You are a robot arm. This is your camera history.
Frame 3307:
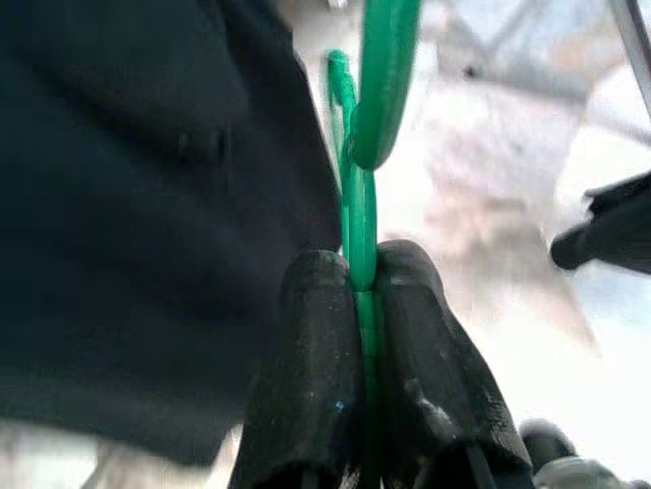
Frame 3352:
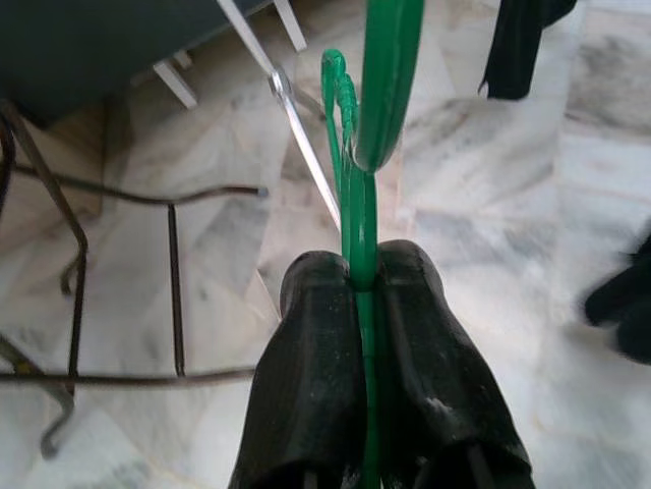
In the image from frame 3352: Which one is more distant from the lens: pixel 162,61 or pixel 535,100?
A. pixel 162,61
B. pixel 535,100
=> A
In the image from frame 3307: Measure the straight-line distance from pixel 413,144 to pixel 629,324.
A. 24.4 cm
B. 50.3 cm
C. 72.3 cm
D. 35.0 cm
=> B
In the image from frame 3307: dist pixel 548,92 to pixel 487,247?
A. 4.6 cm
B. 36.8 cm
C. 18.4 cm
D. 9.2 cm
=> B
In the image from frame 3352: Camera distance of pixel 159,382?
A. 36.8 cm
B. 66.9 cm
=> B
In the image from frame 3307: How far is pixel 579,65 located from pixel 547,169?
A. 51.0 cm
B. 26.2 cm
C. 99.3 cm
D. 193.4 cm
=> B
